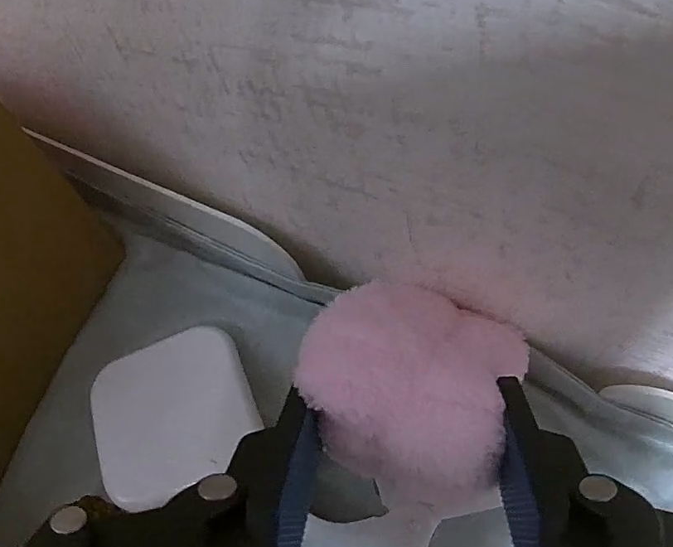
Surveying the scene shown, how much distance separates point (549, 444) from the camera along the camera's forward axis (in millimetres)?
89

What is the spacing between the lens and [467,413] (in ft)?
0.335

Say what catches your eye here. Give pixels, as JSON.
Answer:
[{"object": "pink puff", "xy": [411, 381]}]

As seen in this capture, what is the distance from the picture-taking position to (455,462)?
10.0cm

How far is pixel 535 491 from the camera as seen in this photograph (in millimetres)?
78

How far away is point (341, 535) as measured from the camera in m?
0.127

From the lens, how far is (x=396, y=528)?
124 mm

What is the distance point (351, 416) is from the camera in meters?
0.106

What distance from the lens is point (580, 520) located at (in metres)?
0.069
